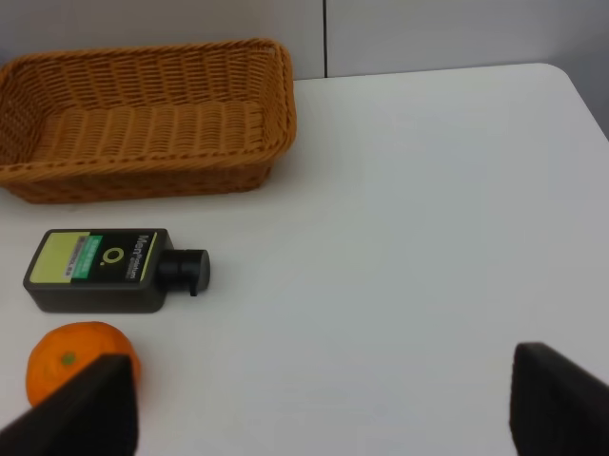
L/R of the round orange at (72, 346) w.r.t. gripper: left
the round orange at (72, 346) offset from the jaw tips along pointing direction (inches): 8.5
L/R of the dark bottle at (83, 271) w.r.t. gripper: left
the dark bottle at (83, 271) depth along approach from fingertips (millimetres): 287
